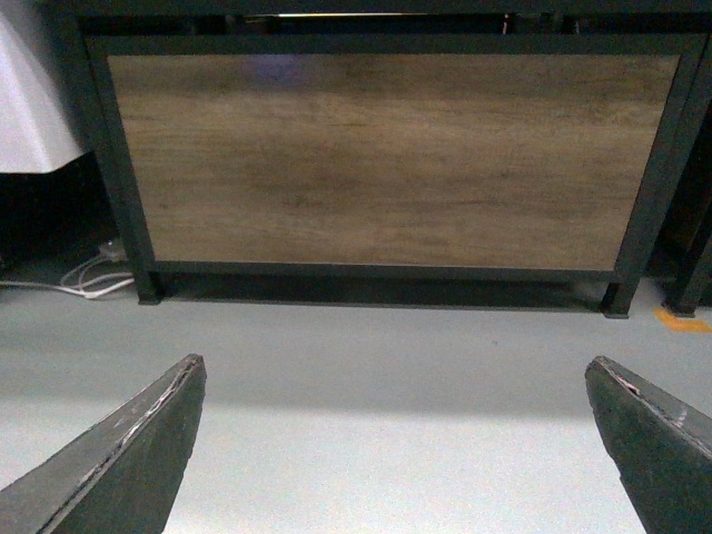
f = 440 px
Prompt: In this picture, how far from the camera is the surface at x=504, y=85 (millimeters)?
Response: 723 millimeters

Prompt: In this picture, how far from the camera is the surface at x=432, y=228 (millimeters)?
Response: 862 millimeters

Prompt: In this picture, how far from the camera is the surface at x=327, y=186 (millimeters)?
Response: 828 millimeters

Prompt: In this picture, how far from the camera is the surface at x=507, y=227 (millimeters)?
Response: 851 millimeters

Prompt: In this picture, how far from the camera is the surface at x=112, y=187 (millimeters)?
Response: 855 millimeters

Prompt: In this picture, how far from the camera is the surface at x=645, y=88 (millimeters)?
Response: 717 millimeters

